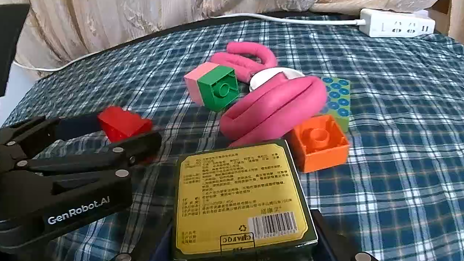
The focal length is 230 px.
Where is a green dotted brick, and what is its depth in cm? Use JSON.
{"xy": [337, 100], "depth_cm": 17.3}
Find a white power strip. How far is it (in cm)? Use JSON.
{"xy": [397, 25], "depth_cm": 27.6}
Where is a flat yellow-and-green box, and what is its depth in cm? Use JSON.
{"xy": [240, 189], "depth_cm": 10.8}
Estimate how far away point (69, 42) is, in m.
0.413
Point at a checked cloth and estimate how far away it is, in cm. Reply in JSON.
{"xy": [427, 171], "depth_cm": 13.2}
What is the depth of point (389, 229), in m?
0.114
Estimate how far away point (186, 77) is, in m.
0.200
